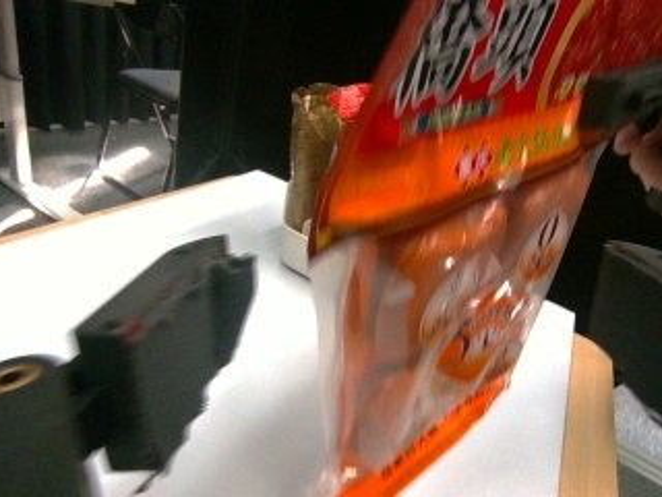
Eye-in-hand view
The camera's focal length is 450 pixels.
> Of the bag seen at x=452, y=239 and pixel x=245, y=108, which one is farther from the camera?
Looks like pixel x=245, y=108.
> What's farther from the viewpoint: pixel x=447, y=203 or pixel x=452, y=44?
Pixel x=447, y=203, I'd say.
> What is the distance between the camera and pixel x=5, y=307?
36.1 centimetres, roughly.
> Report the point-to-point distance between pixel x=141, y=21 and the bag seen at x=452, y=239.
I get 182.2 centimetres.
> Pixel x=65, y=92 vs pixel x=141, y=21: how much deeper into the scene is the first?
It's 56.1 centimetres deeper.
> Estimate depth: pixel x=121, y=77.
Its depth is about 176.4 centimetres.
